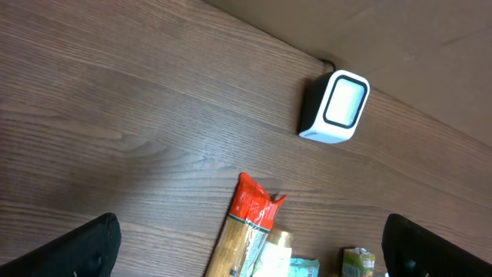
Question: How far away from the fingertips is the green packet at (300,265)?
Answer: 425 mm.

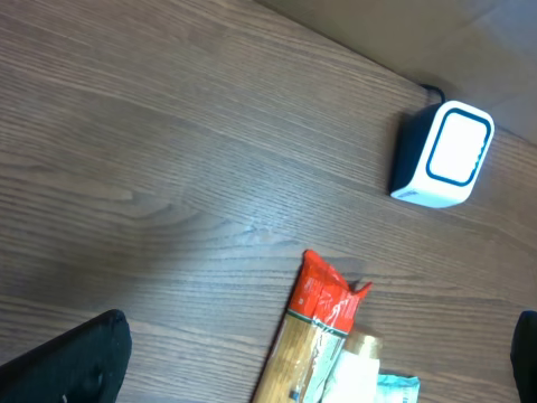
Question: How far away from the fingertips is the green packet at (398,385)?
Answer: 427 mm.

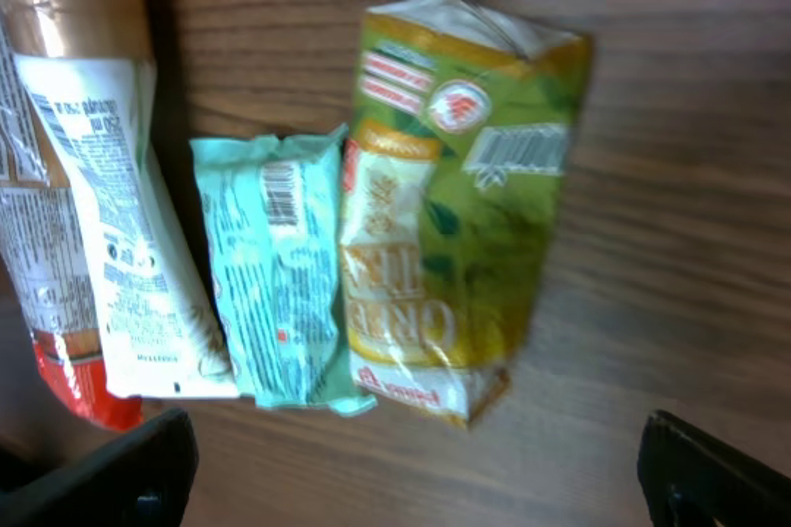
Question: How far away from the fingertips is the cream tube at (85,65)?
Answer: 181 mm.

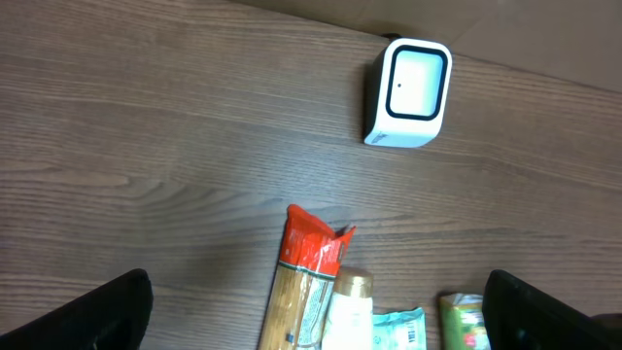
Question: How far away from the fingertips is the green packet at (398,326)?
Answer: 369 mm.

